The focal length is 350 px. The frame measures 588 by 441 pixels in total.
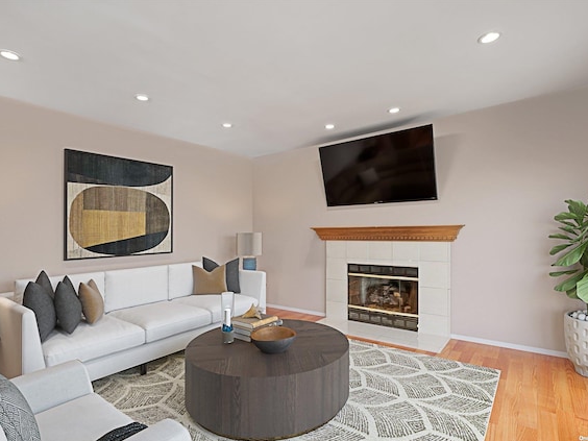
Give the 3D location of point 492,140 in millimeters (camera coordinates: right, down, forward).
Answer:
(2119, -858, 3770)

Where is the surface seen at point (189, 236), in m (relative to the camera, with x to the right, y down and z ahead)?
(-1.46, 0.22, 4.77)

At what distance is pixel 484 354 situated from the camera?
3507mm

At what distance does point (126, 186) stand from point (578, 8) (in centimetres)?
422

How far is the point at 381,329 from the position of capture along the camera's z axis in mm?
4354

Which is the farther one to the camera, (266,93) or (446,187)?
(446,187)

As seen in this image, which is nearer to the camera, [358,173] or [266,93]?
[266,93]

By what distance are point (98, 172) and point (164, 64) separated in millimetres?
1786

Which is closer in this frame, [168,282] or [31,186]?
[31,186]

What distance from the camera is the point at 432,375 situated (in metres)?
2.98

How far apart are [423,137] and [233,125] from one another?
2205 millimetres

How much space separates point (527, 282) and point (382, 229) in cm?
161

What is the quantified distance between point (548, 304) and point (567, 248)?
1.89 ft

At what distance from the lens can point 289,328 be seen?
8.82ft

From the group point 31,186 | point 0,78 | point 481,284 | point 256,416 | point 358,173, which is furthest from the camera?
point 358,173

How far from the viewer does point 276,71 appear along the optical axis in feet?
9.08

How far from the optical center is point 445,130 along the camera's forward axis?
4.05 metres

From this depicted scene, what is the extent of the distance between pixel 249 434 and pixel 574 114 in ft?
12.9

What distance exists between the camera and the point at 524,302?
3.60m

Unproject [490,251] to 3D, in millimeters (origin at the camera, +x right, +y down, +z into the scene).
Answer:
(2112, 336, 3799)

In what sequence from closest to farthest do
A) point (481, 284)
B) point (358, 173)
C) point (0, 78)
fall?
point (0, 78) → point (481, 284) → point (358, 173)

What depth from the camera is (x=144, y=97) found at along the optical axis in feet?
10.5

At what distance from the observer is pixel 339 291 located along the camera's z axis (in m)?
4.90
